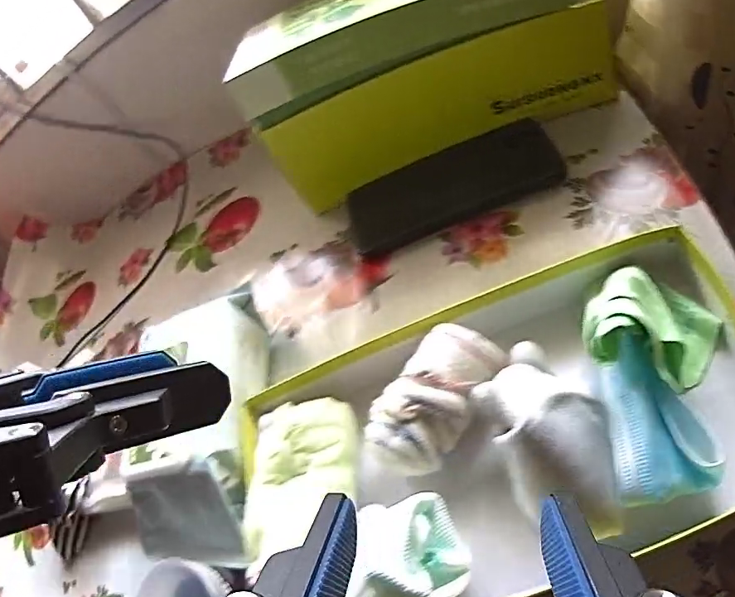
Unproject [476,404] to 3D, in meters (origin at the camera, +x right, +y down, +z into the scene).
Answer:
(0.053, 0.052, 0.241)

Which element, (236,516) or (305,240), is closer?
(236,516)

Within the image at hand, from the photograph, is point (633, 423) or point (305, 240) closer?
point (633, 423)

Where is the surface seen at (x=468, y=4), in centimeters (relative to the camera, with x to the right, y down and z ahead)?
(5.9, -20.2, 30.1)

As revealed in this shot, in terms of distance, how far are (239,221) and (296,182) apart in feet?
0.34

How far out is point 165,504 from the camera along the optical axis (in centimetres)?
27.5

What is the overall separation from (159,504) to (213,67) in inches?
16.96

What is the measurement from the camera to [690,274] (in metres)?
0.25

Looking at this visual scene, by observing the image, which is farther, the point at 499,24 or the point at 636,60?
the point at 636,60

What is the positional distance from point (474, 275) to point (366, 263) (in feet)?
0.28

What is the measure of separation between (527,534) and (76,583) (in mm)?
383

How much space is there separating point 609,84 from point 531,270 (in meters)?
0.19

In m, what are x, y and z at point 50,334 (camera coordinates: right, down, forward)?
(-0.404, 0.028, 0.554)

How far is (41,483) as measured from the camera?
82 millimetres

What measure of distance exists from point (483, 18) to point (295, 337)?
261 mm

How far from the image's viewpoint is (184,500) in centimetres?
26.9

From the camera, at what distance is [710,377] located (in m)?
0.22

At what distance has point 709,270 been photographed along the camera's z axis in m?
0.23

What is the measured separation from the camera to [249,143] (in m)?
0.56

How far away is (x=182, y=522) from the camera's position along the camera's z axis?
0.900 feet

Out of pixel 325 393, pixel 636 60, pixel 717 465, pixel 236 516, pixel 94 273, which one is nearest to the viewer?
pixel 717 465

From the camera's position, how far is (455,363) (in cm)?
24.7

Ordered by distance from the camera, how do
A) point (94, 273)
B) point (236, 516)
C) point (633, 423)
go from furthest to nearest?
point (94, 273), point (236, 516), point (633, 423)
